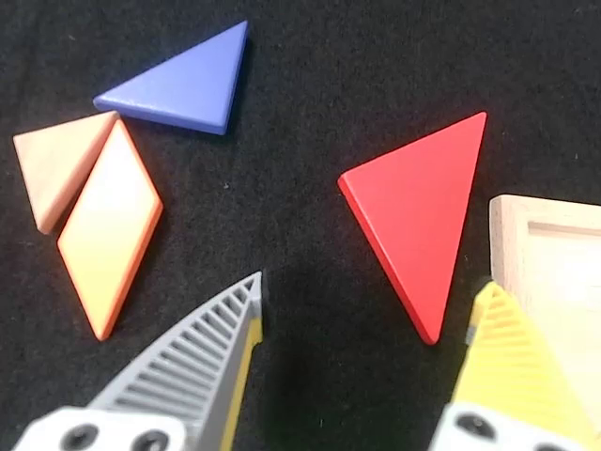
How far is the red triangle @ <423, 206> located from the peach triangle @ <53, 163>? Roughly is fine.
About 130 mm apart.
The black tabletop @ <310, 112> — depth? Roughly is fine.
I'd estimate 174 mm.
Measure the straight-line distance from the orange rhombus @ <108, 225> to the blue triangle @ <183, 85>. Roughly is fine.
roughly 60 mm
The red triangle @ <423, 206> is how far from the camera? Roughly is fine.
Somewhere near 155 mm.
